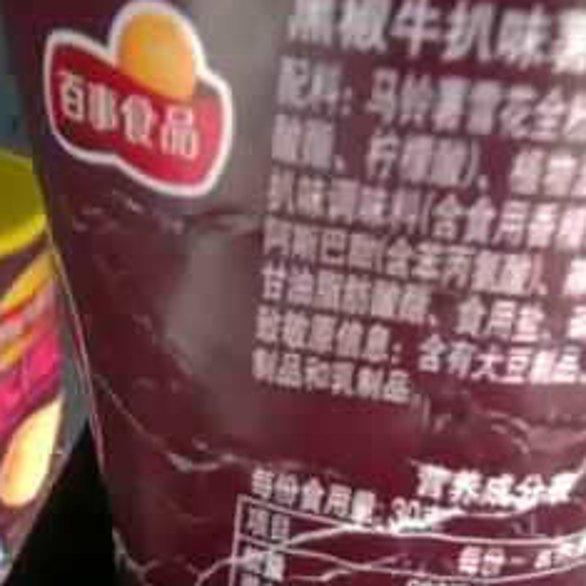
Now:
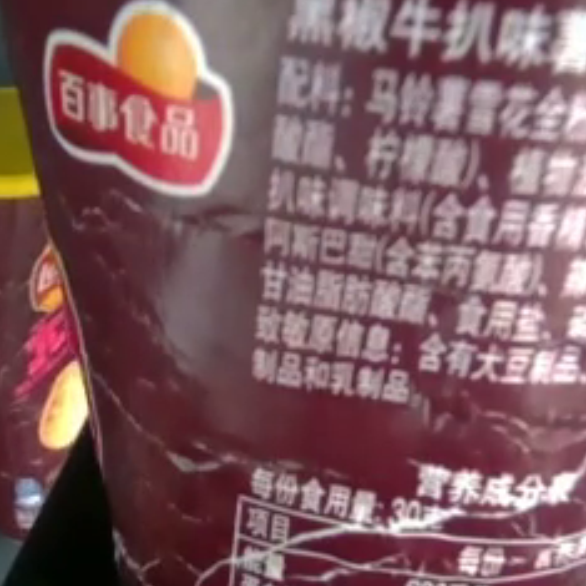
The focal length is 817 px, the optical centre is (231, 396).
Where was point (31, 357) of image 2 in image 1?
out of view
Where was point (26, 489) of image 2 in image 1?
out of view
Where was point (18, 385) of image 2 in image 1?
out of view
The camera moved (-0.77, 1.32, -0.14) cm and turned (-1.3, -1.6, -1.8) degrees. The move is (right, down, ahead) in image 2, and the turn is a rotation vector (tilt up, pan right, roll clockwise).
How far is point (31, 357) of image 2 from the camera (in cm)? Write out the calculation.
Same point in image 1: out of view, so can't triangulate
Estimated depth ≈ 31.3 cm
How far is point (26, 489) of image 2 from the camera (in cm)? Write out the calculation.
Same point in image 1: out of view, so can't triangulate
Estimated depth ≈ 36.1 cm
